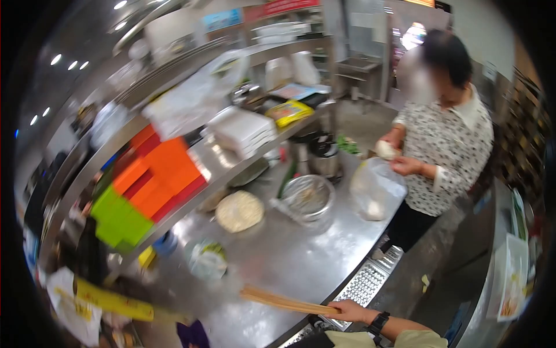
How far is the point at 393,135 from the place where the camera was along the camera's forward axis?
61.0 cm

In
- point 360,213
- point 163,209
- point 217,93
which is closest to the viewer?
point 217,93

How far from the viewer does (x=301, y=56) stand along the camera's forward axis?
2.379ft

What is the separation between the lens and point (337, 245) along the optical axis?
611 millimetres

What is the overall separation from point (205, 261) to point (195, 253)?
0.204 ft

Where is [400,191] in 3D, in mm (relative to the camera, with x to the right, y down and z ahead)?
(423, 47, 558)

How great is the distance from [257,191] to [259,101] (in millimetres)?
403

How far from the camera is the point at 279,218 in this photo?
720mm

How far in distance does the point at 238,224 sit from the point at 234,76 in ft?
1.763

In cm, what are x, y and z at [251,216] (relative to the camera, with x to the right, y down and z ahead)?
(-13.4, 15.2, 68.6)

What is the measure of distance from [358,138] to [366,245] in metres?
1.701

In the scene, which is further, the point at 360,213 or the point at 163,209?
the point at 360,213

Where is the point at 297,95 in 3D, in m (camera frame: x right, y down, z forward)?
(0.054, -0.364, 0.722)

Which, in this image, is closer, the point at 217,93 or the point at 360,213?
the point at 217,93

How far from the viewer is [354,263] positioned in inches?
22.22

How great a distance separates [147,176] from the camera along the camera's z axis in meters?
0.363

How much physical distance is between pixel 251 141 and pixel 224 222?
35.5 centimetres

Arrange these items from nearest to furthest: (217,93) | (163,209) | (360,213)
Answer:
(217,93) < (163,209) < (360,213)

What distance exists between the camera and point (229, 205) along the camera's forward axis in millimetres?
688

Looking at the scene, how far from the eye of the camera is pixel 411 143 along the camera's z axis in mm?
597

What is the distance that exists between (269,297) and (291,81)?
0.917m

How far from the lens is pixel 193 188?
48.7 cm

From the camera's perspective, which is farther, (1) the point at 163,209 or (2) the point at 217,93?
(1) the point at 163,209
